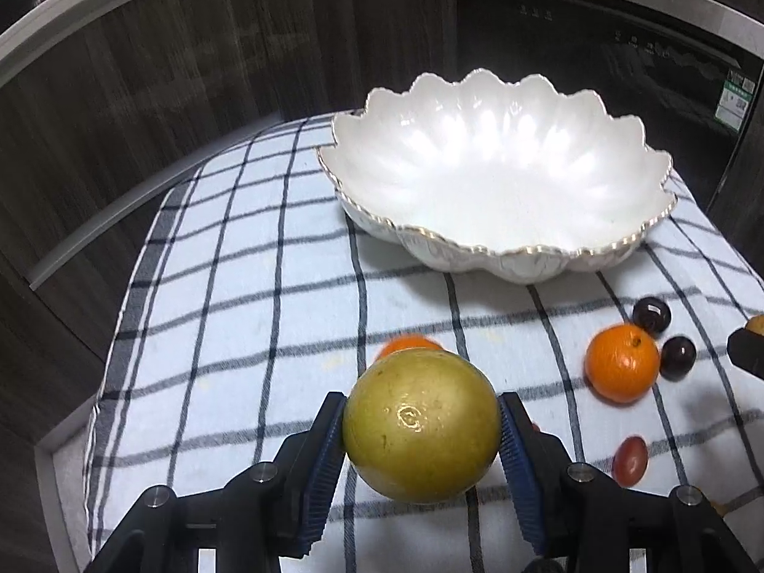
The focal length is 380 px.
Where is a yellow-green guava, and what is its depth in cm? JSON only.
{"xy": [421, 426], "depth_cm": 8.7}
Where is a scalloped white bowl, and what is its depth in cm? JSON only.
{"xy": [512, 258], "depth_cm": 19.5}
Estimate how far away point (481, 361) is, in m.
0.226
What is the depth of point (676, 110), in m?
0.414
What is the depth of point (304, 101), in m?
0.610
